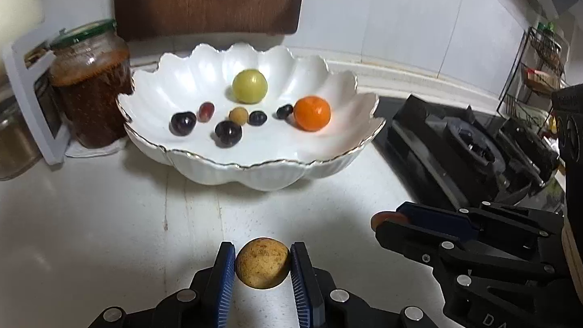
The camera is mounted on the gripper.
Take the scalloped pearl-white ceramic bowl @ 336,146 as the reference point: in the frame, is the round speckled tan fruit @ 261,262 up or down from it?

down

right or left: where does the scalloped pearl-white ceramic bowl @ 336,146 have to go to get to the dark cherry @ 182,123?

left

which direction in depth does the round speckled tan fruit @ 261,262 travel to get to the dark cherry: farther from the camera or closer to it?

farther

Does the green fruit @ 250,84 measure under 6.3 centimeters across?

yes

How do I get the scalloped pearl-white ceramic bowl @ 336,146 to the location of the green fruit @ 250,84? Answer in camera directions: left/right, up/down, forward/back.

9.5 centimeters to the left; 8.9 centimeters up; 4.7 centimeters forward

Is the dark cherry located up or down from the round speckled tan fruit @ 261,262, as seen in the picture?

up

